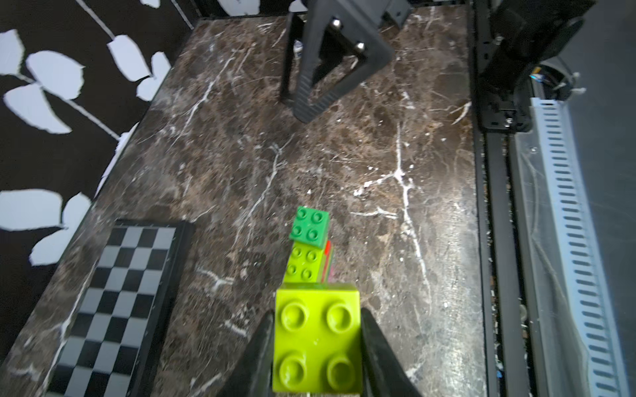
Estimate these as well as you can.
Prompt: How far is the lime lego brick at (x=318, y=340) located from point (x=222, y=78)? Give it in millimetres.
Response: 605 mm.

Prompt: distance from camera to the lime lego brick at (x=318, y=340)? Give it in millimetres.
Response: 79 mm.

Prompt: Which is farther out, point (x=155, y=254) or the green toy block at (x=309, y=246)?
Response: Point (x=155, y=254).

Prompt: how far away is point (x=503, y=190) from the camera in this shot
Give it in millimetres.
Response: 330 mm.

